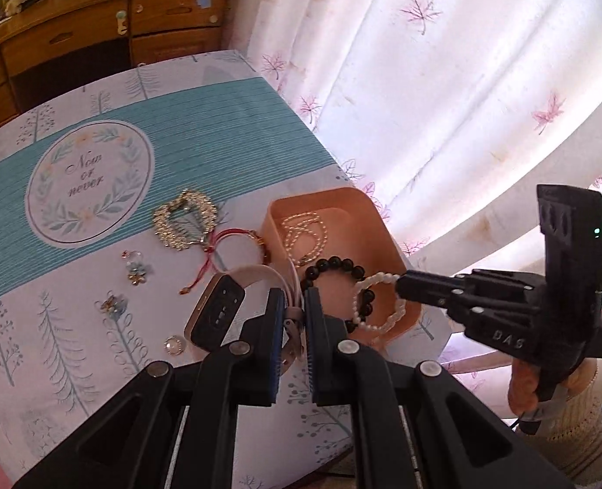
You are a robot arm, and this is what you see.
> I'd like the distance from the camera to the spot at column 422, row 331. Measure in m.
0.314 m
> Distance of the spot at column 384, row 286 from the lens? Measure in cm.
30.8 cm
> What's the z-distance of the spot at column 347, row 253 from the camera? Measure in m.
0.326 m
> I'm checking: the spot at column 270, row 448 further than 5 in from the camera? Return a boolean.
true
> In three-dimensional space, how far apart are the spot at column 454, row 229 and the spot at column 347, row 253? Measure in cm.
15.8 cm
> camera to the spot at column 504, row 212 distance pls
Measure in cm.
24.7 cm
